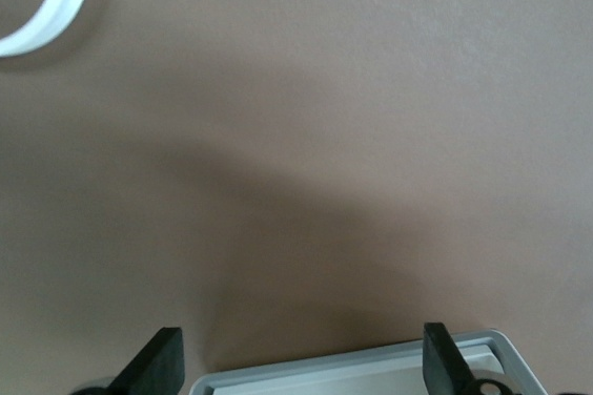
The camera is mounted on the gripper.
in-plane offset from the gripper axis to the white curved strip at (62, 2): left: 0.16 metres, up: 0.16 metres
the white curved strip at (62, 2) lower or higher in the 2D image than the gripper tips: higher
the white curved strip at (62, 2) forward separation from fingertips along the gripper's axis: 0.10 metres
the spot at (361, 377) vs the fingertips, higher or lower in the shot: lower
